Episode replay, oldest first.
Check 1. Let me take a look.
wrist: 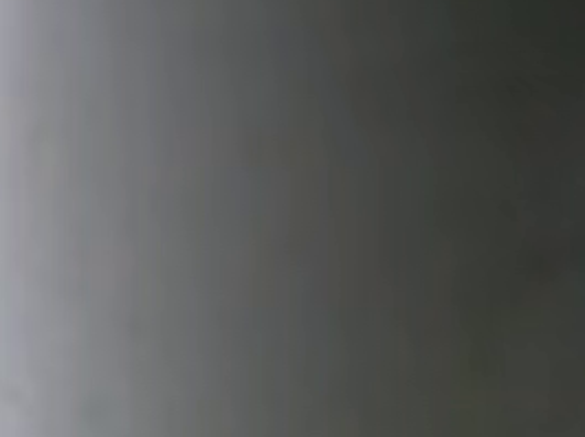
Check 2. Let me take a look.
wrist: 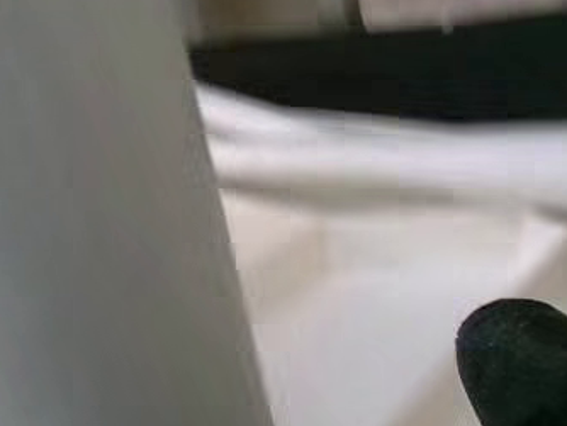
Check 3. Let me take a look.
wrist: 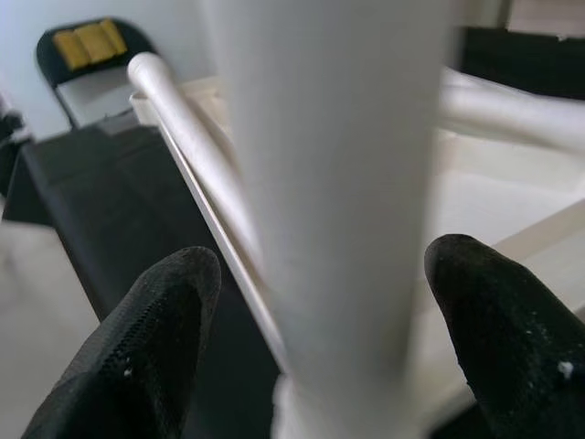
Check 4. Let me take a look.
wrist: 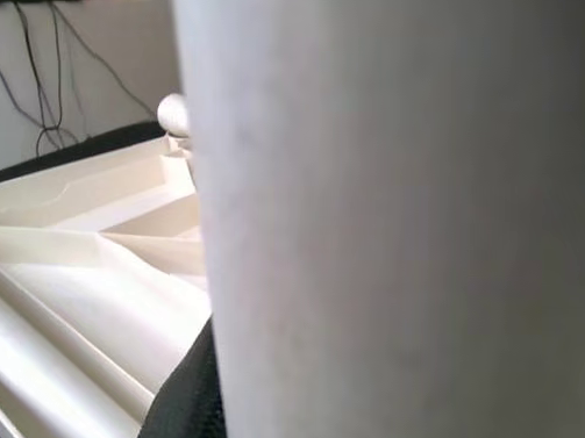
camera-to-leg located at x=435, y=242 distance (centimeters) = 4.9
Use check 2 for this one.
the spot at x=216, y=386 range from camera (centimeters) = 6.7
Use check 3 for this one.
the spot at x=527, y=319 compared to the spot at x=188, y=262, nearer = spot at x=527, y=319
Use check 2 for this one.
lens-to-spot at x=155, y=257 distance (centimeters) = 5.9
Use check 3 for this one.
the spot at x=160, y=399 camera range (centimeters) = 6.5
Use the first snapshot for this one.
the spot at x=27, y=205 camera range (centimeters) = 5.1
